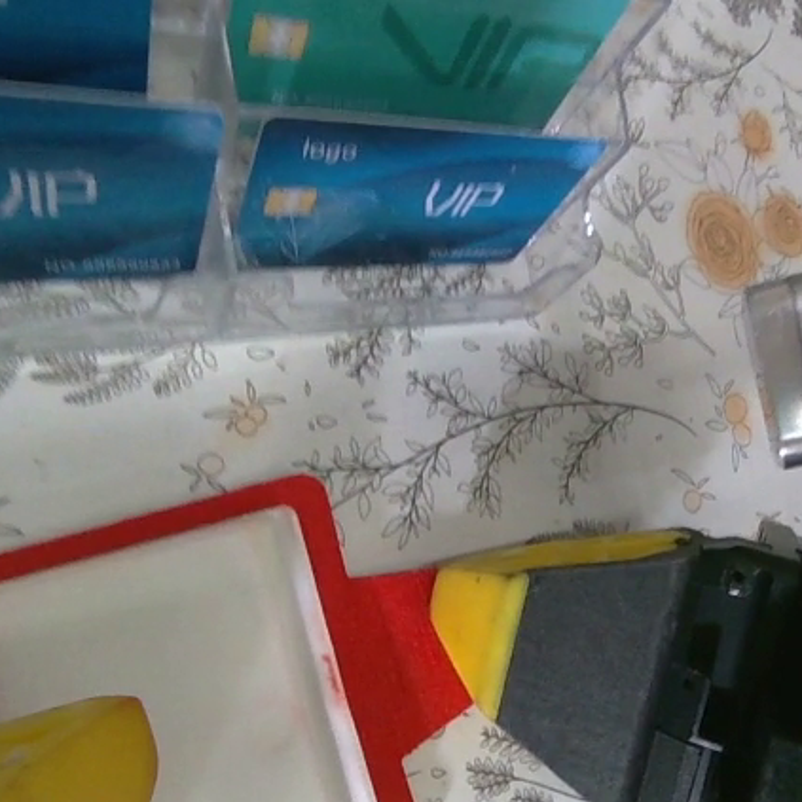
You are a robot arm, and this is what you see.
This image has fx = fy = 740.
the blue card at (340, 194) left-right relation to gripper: Left.
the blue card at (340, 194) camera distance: 167 mm.
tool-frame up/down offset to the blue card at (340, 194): Up: 52 mm.
